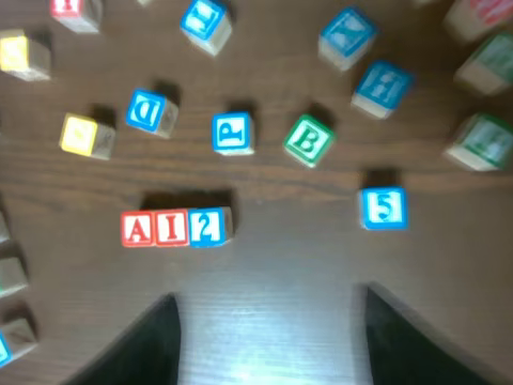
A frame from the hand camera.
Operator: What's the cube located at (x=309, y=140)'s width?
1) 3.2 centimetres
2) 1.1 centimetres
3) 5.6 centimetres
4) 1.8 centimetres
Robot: 1) 3.2 centimetres
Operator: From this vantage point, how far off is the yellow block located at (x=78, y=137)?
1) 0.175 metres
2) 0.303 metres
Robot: 2) 0.303 metres
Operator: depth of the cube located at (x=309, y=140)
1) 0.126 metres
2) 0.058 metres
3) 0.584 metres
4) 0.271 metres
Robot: 4) 0.271 metres
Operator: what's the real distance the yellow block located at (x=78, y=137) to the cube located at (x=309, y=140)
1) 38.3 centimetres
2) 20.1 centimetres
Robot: 2) 20.1 centimetres
